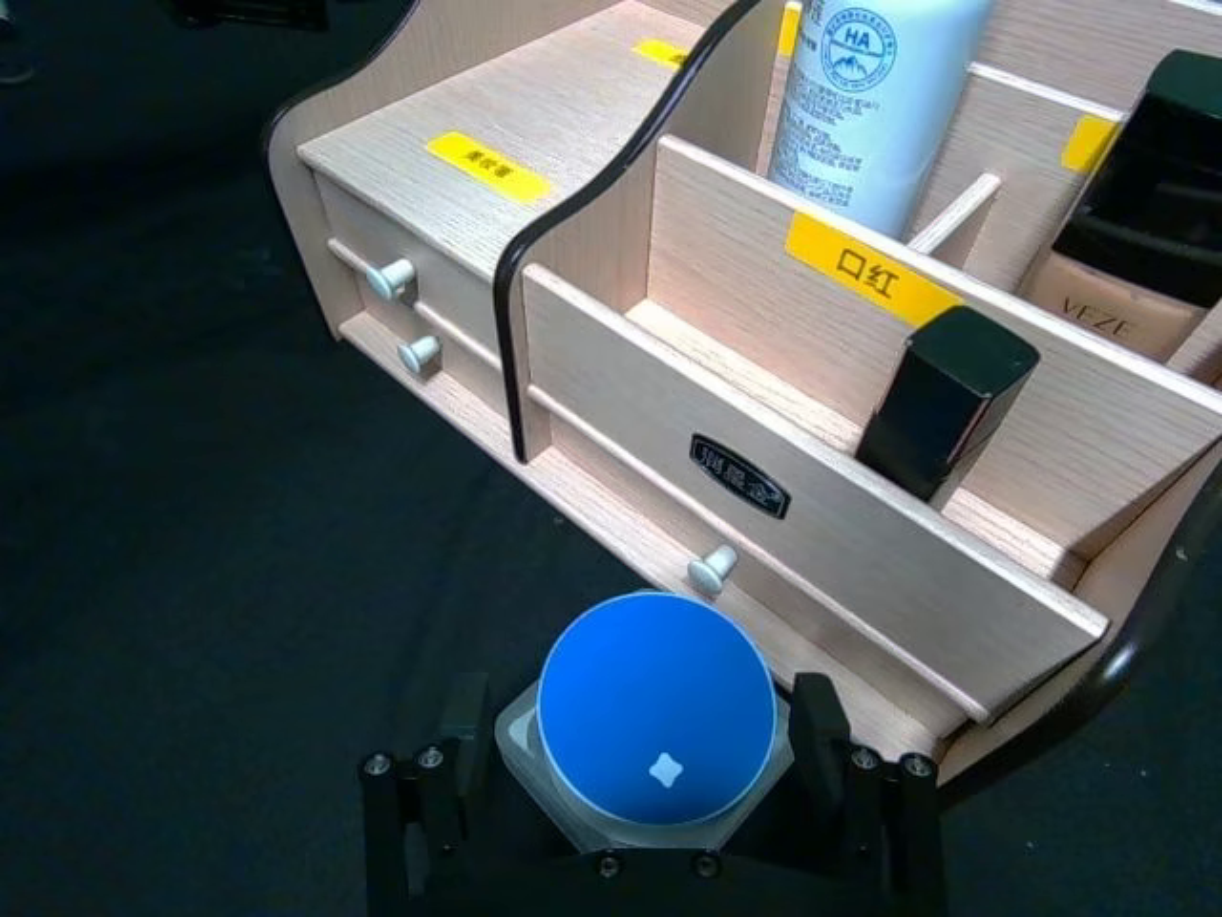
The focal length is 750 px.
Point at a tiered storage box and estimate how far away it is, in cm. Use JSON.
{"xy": [632, 411], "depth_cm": 20.8}
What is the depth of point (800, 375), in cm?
23.4
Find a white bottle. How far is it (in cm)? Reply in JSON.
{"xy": [869, 106], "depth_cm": 18.3}
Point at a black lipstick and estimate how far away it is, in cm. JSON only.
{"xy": [940, 400], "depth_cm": 14.6}
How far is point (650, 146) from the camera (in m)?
0.216
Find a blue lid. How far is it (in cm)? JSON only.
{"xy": [655, 709], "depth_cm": 16.7}
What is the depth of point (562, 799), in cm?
17.0
